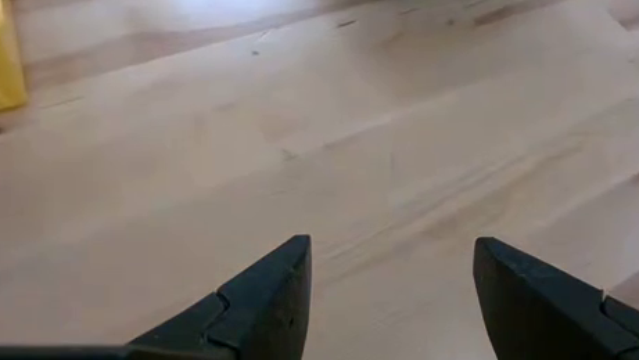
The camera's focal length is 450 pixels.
Q1. What's the distance to the spot at pixel (x=29, y=20) from the camera position?
A1. 25.8 centimeters

Q2. If you measured from the camera, would the spot at pixel (x=408, y=297) or the spot at pixel (x=284, y=18) be closer?
A2. the spot at pixel (x=408, y=297)

Q3. How far do you reckon the spot at pixel (x=333, y=103) is from the spot at pixel (x=424, y=191)?
A3. 7.2 centimeters

Q4. What's the depth of the spot at pixel (x=110, y=351) in this frame?
A4. 3.8 centimeters

Q5. From this vantage point, how far off is the spot at pixel (x=277, y=68)?
A5. 26.2 centimeters

Q6. Give me the depth of the spot at pixel (x=333, y=103).
A6. 25.5 centimeters

Q7. Find the depth of the spot at pixel (x=424, y=191).
A7. 23.4 centimeters

